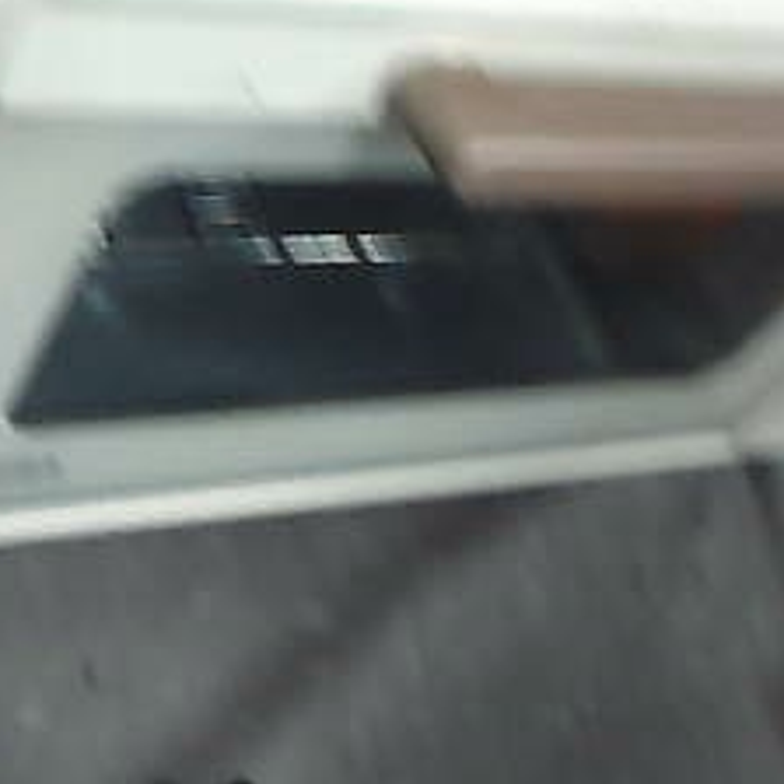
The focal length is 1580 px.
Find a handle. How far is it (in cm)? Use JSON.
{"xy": [505, 138], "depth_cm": 27.2}
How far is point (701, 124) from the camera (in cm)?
29.7
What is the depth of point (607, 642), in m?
0.478
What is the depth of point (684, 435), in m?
0.492
